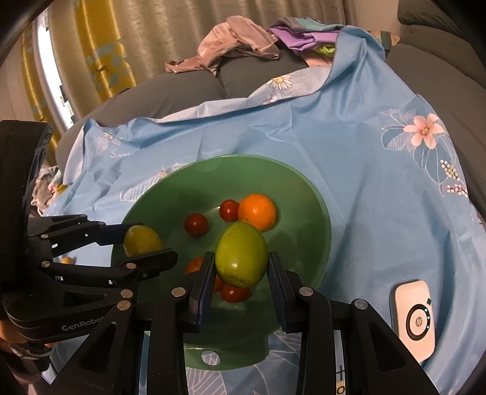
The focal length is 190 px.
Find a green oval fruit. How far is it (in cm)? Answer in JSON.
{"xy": [241, 254], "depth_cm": 10.0}
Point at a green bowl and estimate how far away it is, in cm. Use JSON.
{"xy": [322, 213], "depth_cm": 13.7}
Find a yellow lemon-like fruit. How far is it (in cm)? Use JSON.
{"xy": [141, 240], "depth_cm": 13.5}
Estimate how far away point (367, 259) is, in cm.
17.3
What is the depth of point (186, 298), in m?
0.07
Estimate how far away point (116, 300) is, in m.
0.07
